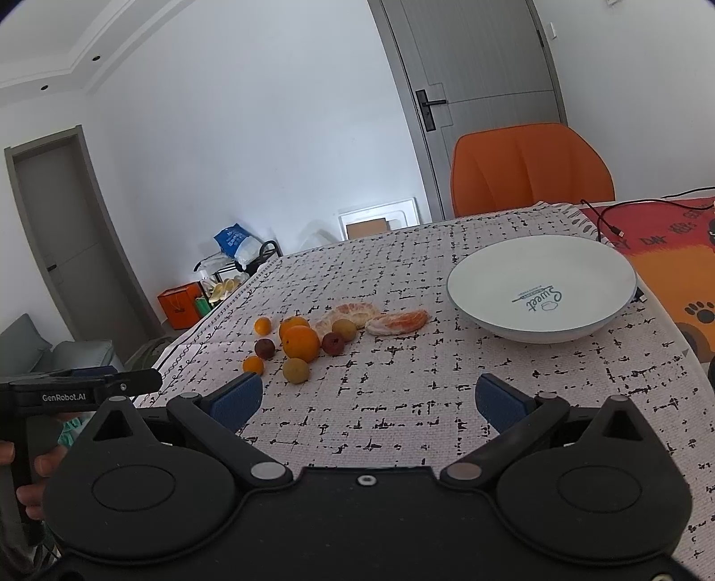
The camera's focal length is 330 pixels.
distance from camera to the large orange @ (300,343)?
Roughly 0.350 meters.
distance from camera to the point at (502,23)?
Roughly 1.225 meters.
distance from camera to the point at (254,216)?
Roughly 2.094 meters.
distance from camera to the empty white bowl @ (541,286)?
Roughly 0.349 meters.
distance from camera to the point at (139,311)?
Roughly 2.416 meters.
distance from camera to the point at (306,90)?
Roughly 1.631 meters.
